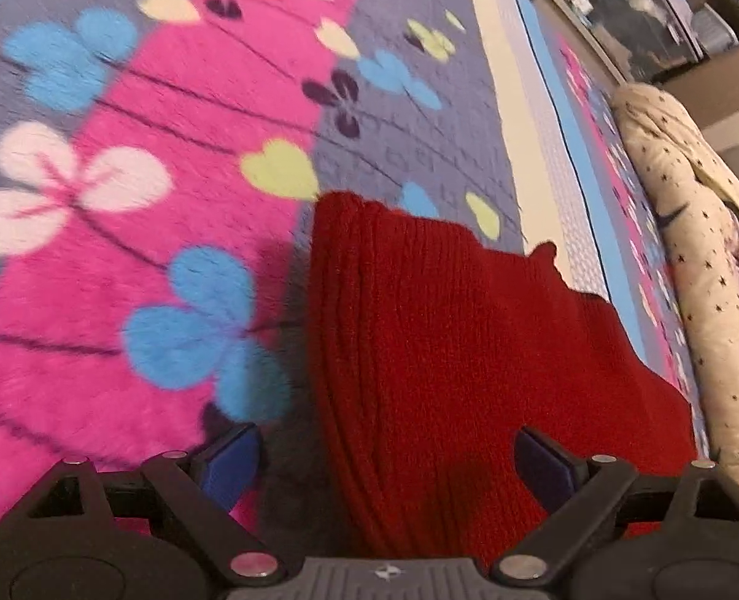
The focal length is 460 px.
1. What distance separates the floral blanket at (x=98, y=157) from the spot at (x=267, y=345)?
A) 0.105 m B) 0.210 m C) 0.149 m
A
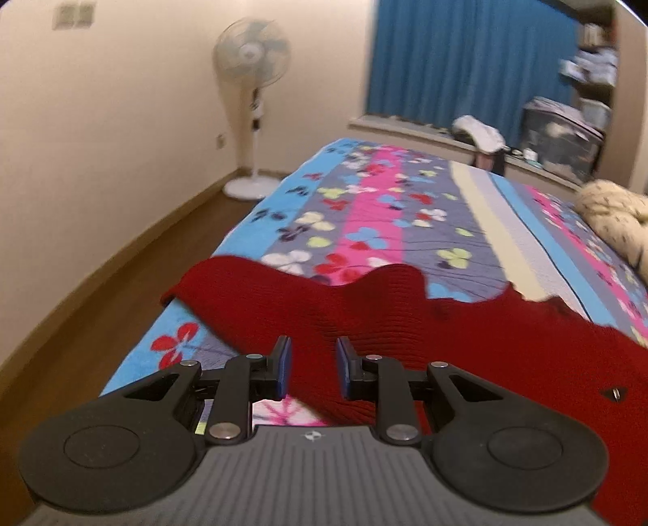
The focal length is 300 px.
2. What distance separates the spot at (x=310, y=248) from the spot at (x=168, y=144)?
A) 0.795 m B) 1.319 m C) 2.187 m
B
